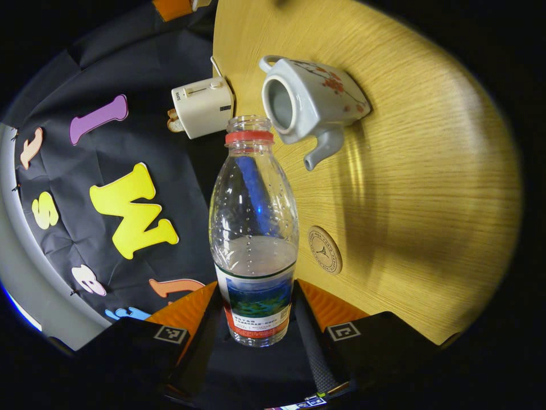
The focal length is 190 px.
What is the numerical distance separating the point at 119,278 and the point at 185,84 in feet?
3.109

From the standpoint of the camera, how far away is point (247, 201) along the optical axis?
9.5 cm

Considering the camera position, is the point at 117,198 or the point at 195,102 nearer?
the point at 195,102

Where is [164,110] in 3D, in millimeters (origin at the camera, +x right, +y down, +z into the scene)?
(-399, -413, 510)

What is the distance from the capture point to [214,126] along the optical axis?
429 mm

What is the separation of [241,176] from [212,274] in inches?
24.21

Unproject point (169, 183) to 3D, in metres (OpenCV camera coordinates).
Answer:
(-0.346, -0.087, 0.539)

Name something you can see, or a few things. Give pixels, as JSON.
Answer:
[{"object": "water bottle", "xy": [253, 228]}, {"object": "coaster", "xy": [325, 249]}]

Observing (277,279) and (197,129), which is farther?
(197,129)

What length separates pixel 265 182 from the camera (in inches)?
3.87

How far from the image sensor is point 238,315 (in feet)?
0.353

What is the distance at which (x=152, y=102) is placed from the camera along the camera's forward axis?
0.480m

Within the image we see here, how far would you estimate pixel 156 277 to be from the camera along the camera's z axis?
0.547 metres

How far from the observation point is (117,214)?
0.489m

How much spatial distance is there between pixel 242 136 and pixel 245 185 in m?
0.033

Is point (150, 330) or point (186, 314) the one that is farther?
point (186, 314)

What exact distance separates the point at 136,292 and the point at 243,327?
786 mm

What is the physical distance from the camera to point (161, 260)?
549mm
